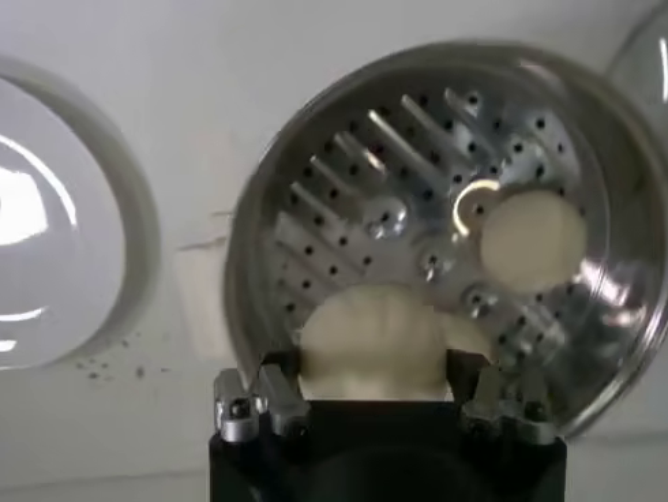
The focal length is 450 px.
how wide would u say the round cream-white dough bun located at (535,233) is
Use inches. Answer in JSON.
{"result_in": 2.8}
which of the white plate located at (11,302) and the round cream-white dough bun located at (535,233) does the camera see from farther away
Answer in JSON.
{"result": "white plate"}
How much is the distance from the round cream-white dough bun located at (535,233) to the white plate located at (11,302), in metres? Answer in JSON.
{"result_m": 0.543}
